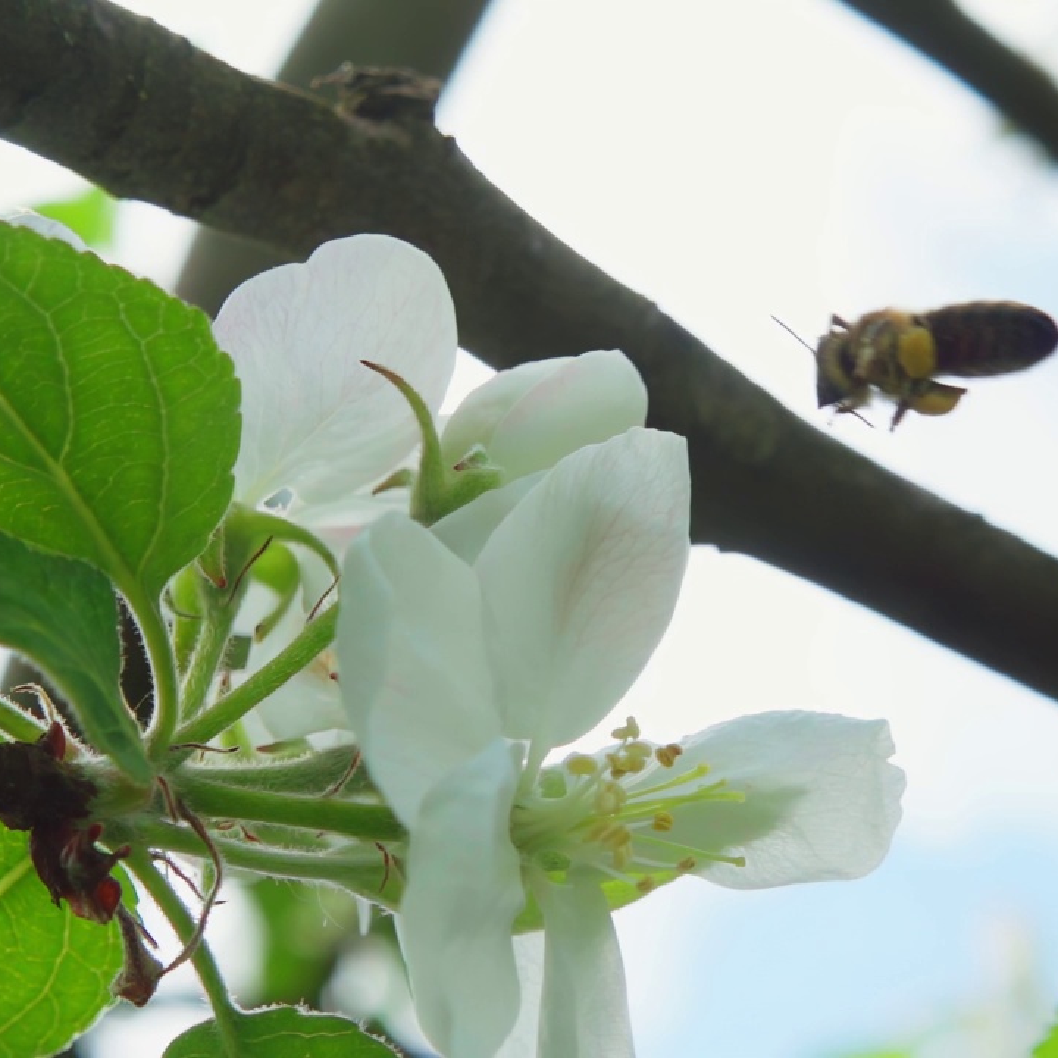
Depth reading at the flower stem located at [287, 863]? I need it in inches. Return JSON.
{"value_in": 5.7}
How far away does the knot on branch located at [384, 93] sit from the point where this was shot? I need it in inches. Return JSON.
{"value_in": 6.9}
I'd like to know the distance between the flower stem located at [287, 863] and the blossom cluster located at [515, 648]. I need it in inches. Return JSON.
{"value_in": 0.7}
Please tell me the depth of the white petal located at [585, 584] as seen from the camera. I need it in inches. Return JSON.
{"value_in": 5.8}
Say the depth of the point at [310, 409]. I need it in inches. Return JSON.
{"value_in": 6.2}
